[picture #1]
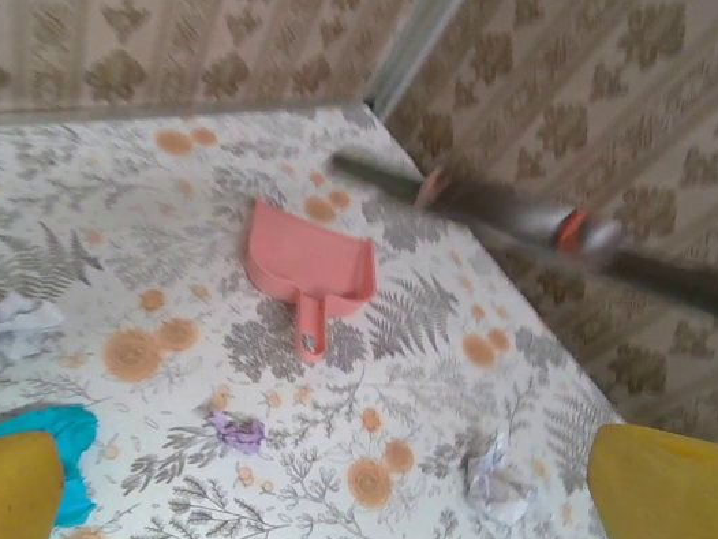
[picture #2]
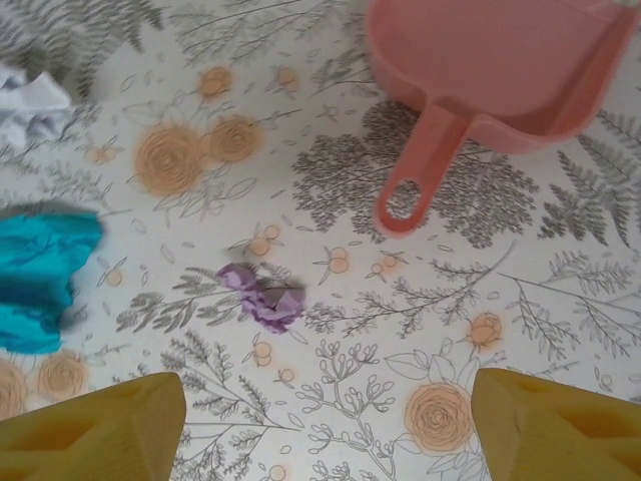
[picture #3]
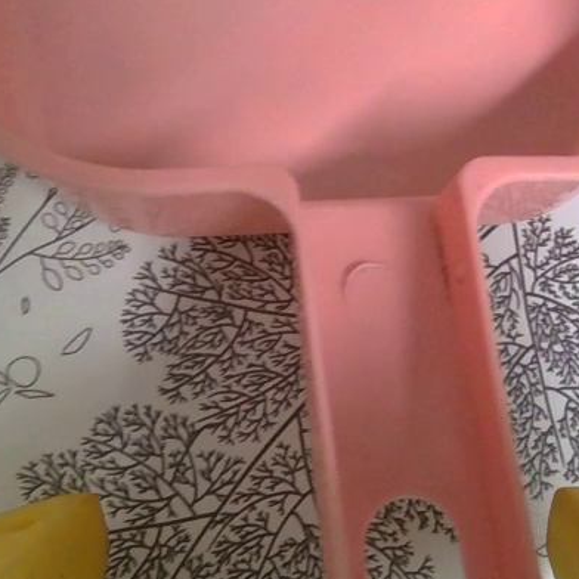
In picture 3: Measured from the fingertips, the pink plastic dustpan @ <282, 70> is 8.8 centimetres away.
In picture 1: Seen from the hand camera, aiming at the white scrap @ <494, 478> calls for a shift down.
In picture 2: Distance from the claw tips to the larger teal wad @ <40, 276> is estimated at 20.7 centimetres.
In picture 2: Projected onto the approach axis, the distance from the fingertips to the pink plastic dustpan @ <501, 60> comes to 19.2 centimetres.
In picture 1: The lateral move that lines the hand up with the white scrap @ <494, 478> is 15.6 centimetres right.
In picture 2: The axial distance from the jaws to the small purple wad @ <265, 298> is 11.5 centimetres.
